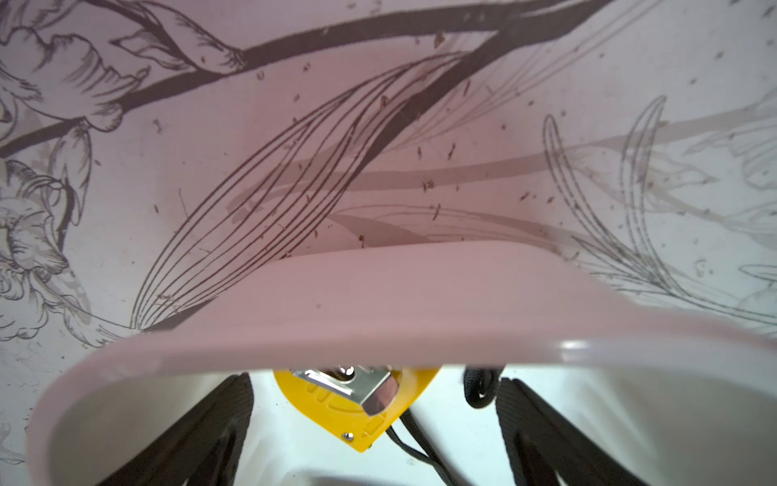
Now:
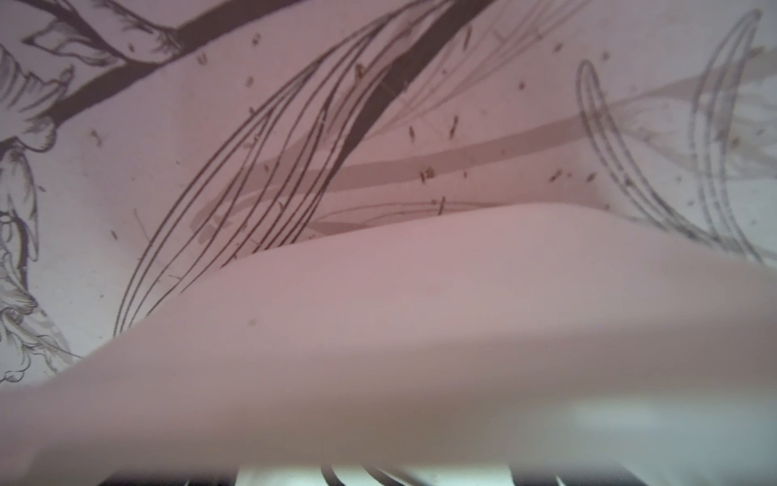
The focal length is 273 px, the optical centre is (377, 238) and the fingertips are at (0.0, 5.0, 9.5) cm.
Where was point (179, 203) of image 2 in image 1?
[221, 187]
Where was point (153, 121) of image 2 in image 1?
[210, 118]
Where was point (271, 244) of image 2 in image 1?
[294, 229]
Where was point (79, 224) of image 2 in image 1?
[125, 196]
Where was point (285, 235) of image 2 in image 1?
[308, 222]
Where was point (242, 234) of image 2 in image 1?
[271, 218]
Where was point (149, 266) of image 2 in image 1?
[182, 239]
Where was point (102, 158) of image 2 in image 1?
[160, 142]
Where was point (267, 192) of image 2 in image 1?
[298, 185]
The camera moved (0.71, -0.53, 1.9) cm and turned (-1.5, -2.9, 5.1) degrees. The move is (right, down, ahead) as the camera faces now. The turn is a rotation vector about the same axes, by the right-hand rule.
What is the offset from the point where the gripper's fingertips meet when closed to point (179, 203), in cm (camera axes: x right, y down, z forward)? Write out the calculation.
Match in image 1: (221, 187)
Lens distortion: small
With the camera's turn undone = (221, 187) rotated by (1.5, 2.9, -5.1) degrees = (234, 194)
Shift in x = 234 − 179 = 55 px
Pixels from centre = 234 − 377 = -143 px
Depth = (focal length × move right − pixels from centre × move ahead) ÷ shift = (273 × 0.71 − (-143) × 1.9) ÷ 55 = (193.83 − (-271.7)) ÷ 55 = 465.53 ÷ 55 = 8.5 cm
Right of the camera = (x − centre x) × depth ÷ focal length = (179 − 377) × 8.5 ÷ 273 = -6.2 cm
Down from the camera = (y − centre y) × depth ÷ focal length = (203 − 238) × 8.5 ÷ 273 = -1.1 cm
Offset = (right, down, depth) − fingertips = (-6.2, -1.1, 8.5) − (0.0, 5.0, 9.5) = (-6.2, -6.1, -1.0) cm
Between the fingers? no
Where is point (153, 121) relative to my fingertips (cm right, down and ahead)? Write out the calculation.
Match in image 1: (210, 118)
Lens distortion: small
With the camera's turn undone = (210, 118) rotated by (1.5, 2.9, -5.1) degrees = (217, 128)
Shift in x = 217 − 153 = 64 px
Pixels from centre = 217 − 377 = -160 px
Depth = (focal length × move right − pixels from centre × move ahead) ÷ shift = (273 × 0.71 − (-160) × 1.9) ÷ 64 = (193.83 − (-304)) ÷ 64 = 497.83 ÷ 64 = 7.8 cm
Right of the camera ≈ -6.4 cm
Down from the camera ≈ -3.1 cm
Offset = (right, down, depth) − fingertips = (-6.4, -3.1, 7.8) − (0.0, 5.0, 9.5) = (-6.4, -8.1, -1.7) cm
Between the fingers? no
